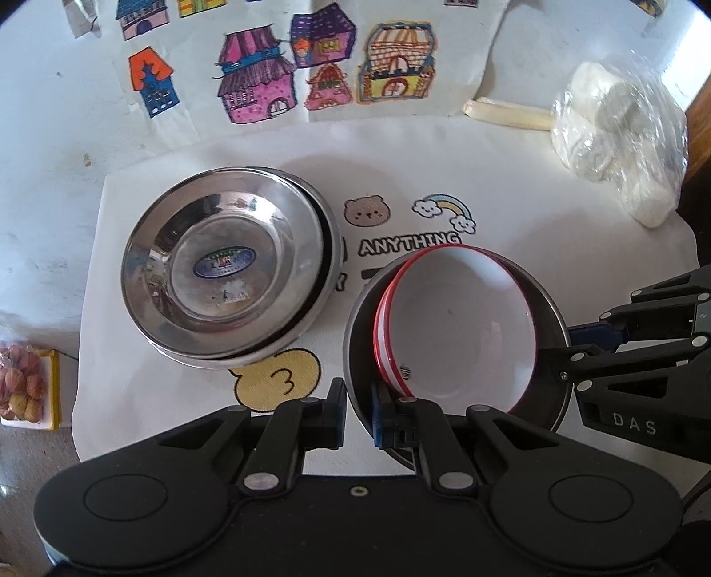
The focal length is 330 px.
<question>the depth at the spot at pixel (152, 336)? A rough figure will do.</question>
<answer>0.19 meters.</answer>
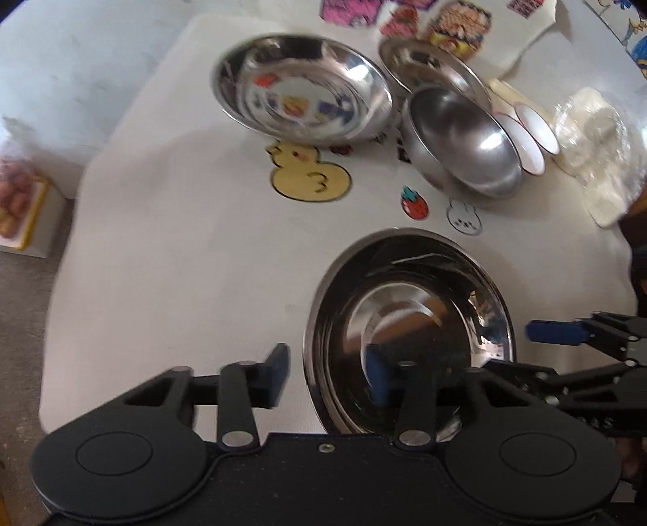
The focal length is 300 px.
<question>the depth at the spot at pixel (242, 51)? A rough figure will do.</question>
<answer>0.21 meters.</answer>
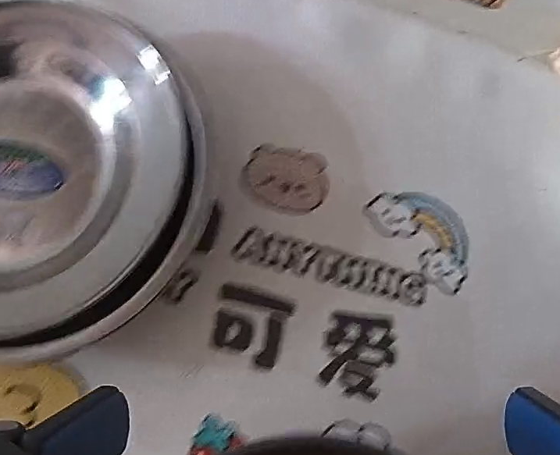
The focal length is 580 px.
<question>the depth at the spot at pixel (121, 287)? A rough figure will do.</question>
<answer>0.21 meters.</answer>
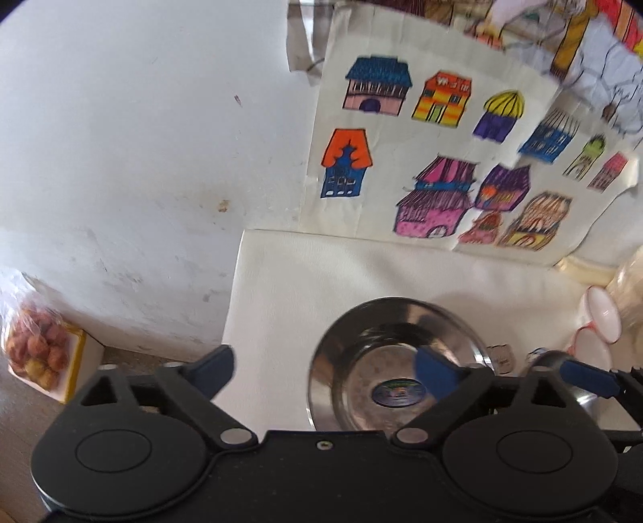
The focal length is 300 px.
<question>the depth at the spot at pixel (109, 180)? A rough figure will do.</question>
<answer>0.25 meters.</answer>
